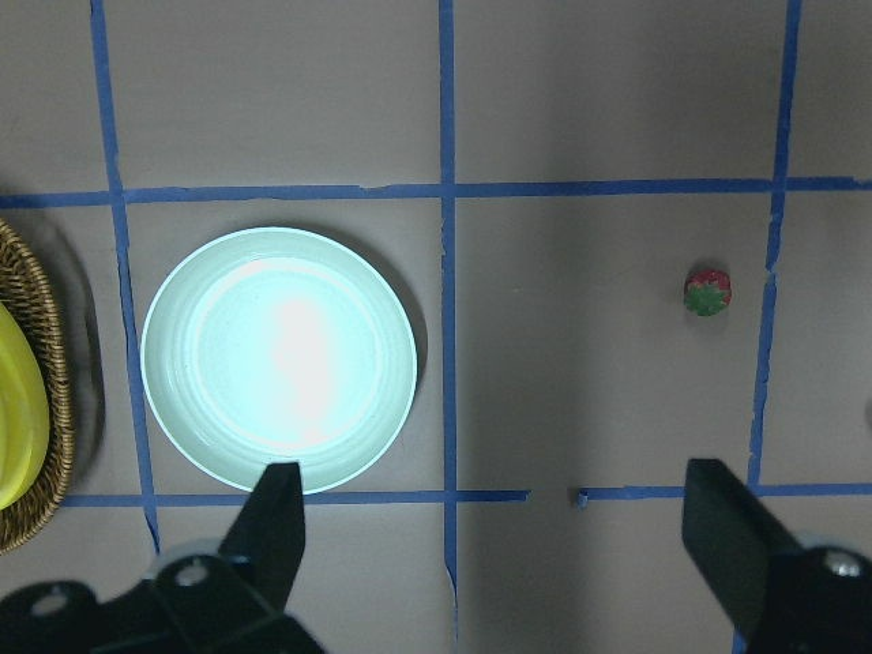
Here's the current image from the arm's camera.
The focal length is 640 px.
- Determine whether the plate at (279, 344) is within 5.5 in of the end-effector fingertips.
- No.
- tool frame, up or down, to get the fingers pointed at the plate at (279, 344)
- Down.
